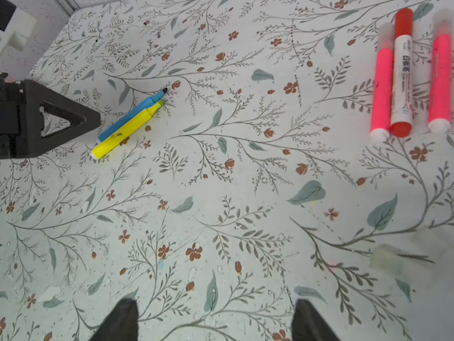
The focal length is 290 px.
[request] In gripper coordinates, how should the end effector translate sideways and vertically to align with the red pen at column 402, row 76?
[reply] 177mm to the right, then 23mm up.
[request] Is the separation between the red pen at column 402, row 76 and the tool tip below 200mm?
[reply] Nope.
